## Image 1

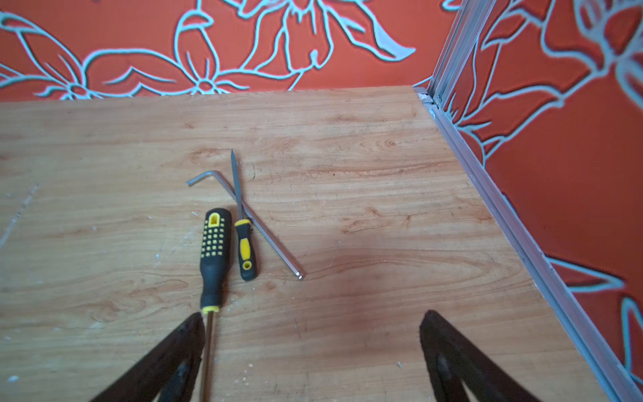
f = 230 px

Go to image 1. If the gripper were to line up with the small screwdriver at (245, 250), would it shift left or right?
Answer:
Hmm, left.
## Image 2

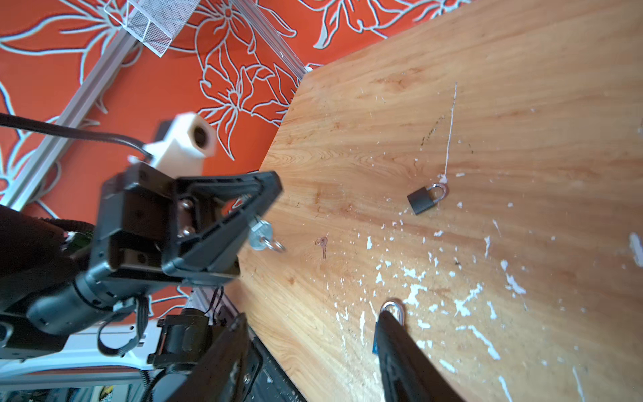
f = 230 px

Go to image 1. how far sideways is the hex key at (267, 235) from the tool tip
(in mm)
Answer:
My estimate is 49 mm to the left.
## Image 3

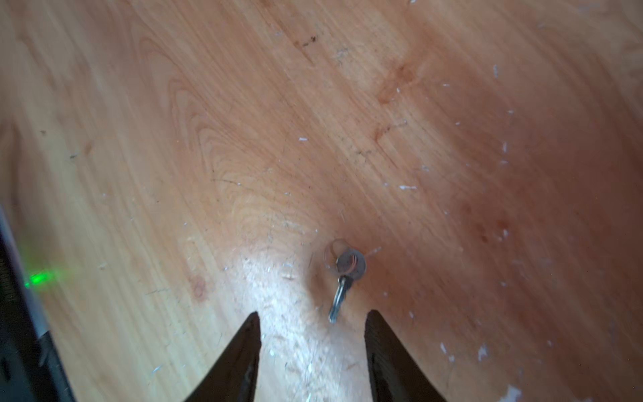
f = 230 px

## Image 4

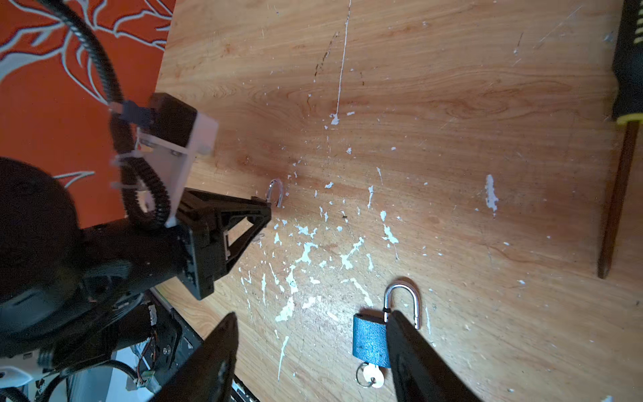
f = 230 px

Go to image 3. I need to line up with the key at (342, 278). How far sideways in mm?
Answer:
Close to 17 mm to the right.
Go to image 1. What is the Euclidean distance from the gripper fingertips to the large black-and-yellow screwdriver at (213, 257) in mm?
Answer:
149 mm.
